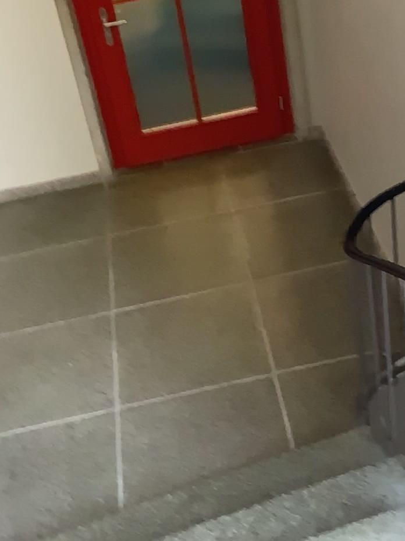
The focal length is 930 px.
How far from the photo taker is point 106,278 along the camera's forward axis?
503 cm

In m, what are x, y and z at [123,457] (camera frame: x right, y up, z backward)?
(-0.33, -0.78, -4.00)

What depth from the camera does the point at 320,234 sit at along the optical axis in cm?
496

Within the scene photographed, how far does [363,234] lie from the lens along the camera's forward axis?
4.44m

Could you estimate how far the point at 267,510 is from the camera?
331 cm

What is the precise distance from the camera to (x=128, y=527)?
356 centimetres

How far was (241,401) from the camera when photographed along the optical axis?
417 centimetres

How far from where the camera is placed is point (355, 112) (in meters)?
4.46

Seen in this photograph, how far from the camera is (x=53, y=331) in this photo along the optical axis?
4.74 metres

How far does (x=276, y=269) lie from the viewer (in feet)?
15.8
